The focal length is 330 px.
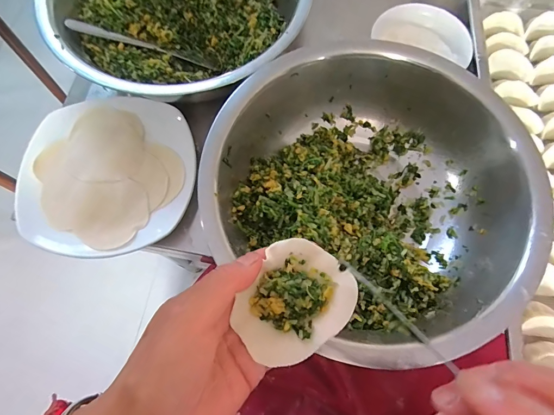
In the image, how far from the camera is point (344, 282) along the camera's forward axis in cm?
21.5

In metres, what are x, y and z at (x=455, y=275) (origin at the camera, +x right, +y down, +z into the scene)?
(0.165, 0.063, 0.303)

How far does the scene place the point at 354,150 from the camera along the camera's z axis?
14.41 inches

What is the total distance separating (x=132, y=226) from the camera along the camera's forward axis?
13.08 inches

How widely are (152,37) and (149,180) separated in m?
0.178

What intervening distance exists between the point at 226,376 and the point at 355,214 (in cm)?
18.6

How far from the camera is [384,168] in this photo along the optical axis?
1.209 feet

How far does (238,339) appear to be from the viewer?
20.5 cm

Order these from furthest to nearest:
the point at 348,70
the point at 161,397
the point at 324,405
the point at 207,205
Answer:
the point at 324,405 > the point at 348,70 > the point at 207,205 > the point at 161,397

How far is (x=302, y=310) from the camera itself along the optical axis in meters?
0.205

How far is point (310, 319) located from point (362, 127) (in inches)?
9.75

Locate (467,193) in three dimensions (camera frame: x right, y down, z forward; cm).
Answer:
(19.2, -1.5, 33.2)

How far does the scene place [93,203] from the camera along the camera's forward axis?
0.329 metres

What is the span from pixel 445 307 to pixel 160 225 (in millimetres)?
273

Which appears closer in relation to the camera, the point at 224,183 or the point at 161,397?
the point at 161,397

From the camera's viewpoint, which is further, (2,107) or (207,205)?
(2,107)

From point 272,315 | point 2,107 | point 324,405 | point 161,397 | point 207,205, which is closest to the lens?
point 161,397

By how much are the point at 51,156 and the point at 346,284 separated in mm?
331

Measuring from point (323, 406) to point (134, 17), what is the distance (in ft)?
1.640

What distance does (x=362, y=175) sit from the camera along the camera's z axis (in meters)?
0.355

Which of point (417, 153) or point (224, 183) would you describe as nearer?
point (224, 183)

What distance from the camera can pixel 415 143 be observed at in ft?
1.189

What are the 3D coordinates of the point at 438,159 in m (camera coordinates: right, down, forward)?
(0.175, -0.052, 0.356)
